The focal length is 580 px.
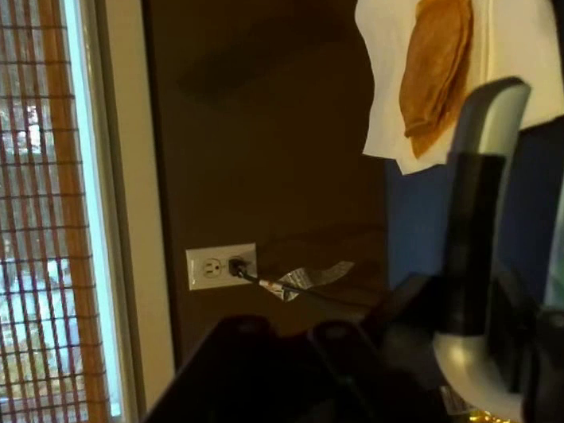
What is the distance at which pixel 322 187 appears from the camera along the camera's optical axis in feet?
3.371

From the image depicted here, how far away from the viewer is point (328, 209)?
1035 mm

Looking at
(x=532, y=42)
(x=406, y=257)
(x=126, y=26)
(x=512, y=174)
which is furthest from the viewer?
(x=126, y=26)

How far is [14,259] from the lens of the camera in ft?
3.261

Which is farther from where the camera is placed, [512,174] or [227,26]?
[227,26]

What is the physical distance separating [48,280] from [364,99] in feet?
2.000

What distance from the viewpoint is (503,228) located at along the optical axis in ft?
0.946

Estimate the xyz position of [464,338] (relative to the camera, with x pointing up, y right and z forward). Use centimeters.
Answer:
(-3.3, 4.7, 14.5)

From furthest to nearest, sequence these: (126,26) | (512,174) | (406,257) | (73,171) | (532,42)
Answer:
(73,171)
(126,26)
(406,257)
(512,174)
(532,42)

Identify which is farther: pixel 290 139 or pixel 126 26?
pixel 290 139

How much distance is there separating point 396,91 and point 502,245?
0.140m

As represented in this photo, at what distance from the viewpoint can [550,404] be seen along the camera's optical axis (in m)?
0.108

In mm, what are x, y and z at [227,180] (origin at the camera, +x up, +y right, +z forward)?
(51, -89, 994)

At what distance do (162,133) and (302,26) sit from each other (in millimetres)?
287

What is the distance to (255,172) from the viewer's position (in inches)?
39.41

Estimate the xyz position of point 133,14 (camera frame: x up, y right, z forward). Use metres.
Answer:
(0.295, -0.220, 0.919)

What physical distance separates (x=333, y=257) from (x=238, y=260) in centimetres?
17.1

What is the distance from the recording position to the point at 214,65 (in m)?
0.961

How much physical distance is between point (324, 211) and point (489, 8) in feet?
2.502

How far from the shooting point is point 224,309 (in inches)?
40.54

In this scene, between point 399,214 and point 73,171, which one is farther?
point 73,171

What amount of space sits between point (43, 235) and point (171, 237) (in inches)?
7.99

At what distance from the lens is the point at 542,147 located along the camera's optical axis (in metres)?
0.254
